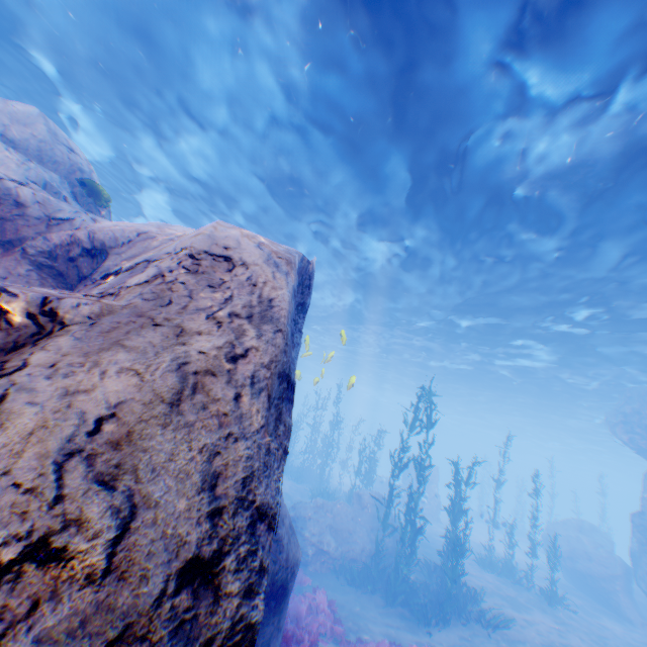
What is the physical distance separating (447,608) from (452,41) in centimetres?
1696

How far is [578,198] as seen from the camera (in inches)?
388

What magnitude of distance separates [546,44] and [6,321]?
33.0ft

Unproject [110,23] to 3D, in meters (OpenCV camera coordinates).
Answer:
(-6.10, -8.59, 9.27)

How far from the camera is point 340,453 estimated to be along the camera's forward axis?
49.6 m

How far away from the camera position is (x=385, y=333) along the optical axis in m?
26.3

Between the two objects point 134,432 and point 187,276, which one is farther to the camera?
point 187,276

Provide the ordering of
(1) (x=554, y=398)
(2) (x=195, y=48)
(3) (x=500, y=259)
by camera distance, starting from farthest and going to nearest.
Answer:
(1) (x=554, y=398) > (3) (x=500, y=259) > (2) (x=195, y=48)

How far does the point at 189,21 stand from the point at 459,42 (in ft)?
22.7

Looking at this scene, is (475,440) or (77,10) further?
(475,440)

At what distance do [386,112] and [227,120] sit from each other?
558 centimetres

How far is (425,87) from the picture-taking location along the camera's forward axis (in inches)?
326

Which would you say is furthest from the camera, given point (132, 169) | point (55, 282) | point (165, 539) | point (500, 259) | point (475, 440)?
point (475, 440)

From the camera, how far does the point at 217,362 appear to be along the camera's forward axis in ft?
6.83

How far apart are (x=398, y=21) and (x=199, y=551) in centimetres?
989

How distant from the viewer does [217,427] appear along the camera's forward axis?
185 cm

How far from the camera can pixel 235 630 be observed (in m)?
1.54

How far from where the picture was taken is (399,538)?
1277 cm

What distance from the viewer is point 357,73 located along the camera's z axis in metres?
8.46

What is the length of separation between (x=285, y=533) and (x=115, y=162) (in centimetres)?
1797

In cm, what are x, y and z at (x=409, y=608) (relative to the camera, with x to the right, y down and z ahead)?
(316, 1042, 1184)

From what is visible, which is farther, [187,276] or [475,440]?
[475,440]

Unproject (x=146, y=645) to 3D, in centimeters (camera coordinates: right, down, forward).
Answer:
(-71, 130, 130)
